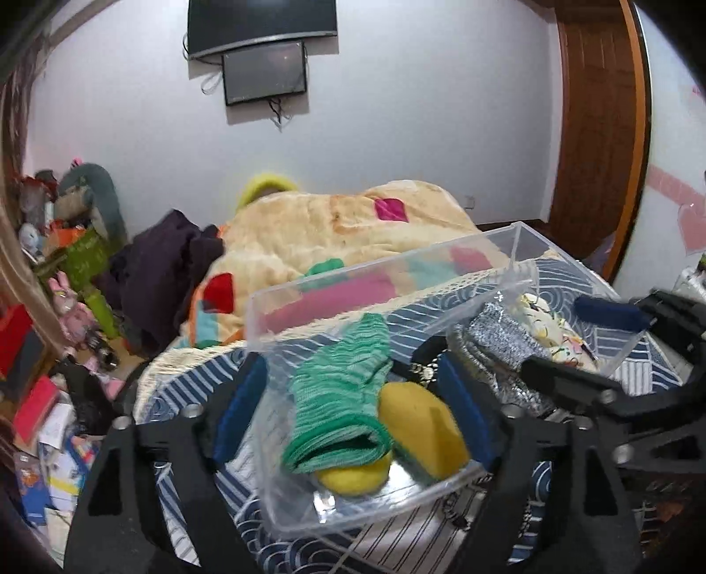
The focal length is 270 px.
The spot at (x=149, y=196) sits 44 inches from the camera.
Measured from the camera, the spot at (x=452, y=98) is 49 inches away.
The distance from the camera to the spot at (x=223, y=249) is 23 inches.
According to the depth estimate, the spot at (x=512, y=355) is 5 inches from the camera.
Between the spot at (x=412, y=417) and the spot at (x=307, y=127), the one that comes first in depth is the spot at (x=412, y=417).
